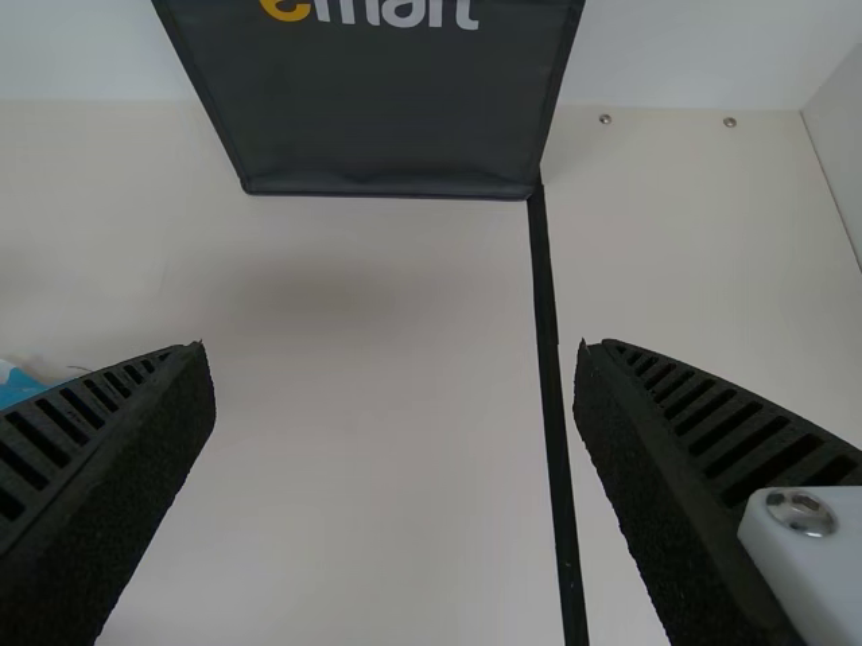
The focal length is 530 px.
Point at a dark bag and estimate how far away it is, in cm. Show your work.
Position in the image: (333, 97)
Endpoints: (202, 99), (555, 99)
Apparent size = 555 - 202 = 353 px
Actual size ≈ 29.3 cm
Distance = focal length · actual size / apparent size = 530 · 29.3 / 353 = 44.0 cm
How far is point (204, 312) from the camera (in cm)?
48.0
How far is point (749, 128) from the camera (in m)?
0.597
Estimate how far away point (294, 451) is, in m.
0.430
